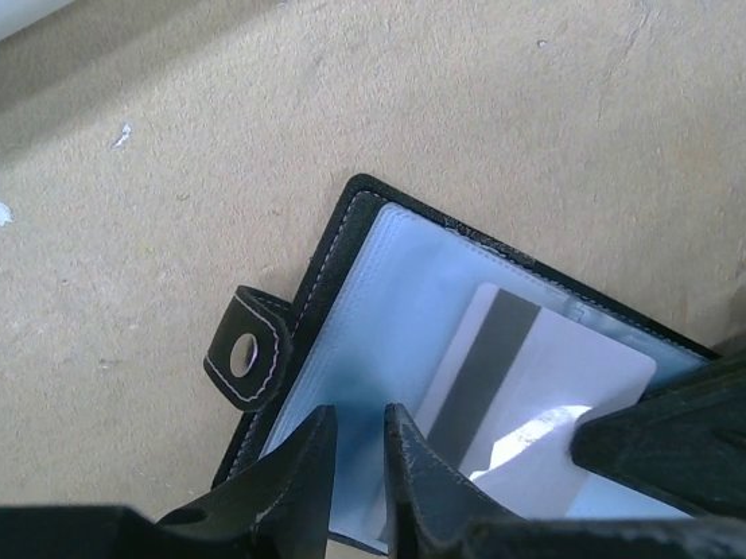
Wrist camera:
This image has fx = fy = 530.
the black card holder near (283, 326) along-axis offset from fingertips - 7 mm
the black card holder left or right of hand - Left
